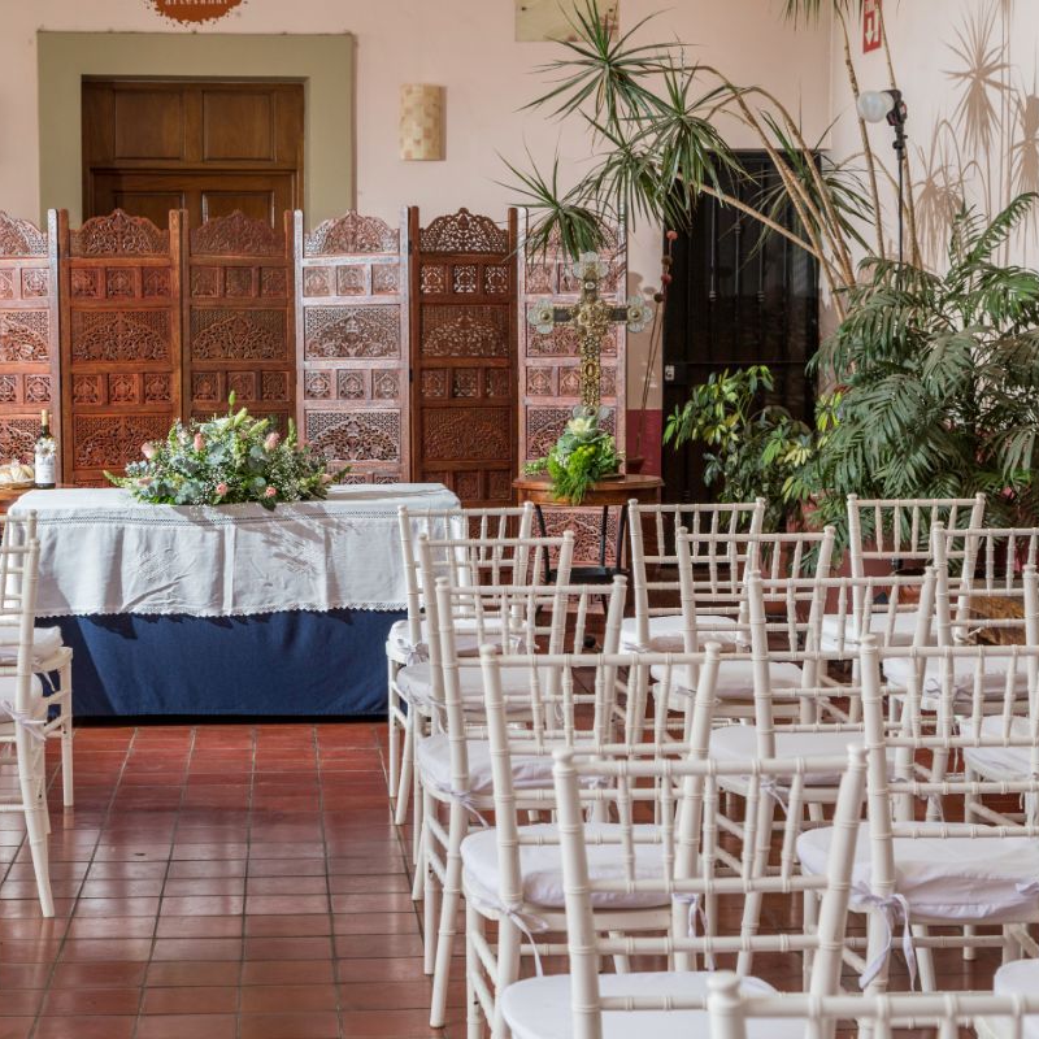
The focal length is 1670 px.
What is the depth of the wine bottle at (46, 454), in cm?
759.8
